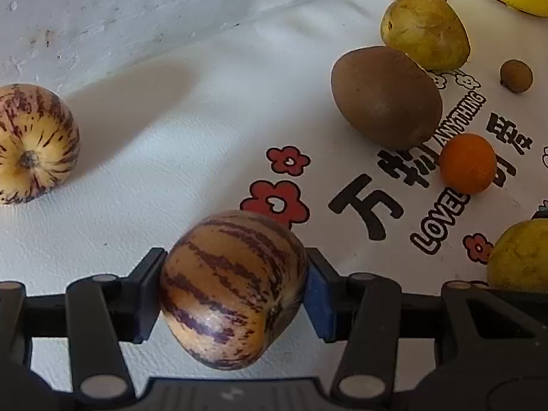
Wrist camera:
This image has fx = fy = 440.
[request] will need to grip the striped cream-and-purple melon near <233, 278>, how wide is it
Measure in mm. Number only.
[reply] 46
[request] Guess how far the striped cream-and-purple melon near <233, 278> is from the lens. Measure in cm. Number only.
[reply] 11.6
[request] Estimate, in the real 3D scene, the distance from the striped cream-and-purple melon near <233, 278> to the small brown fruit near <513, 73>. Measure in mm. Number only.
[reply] 305
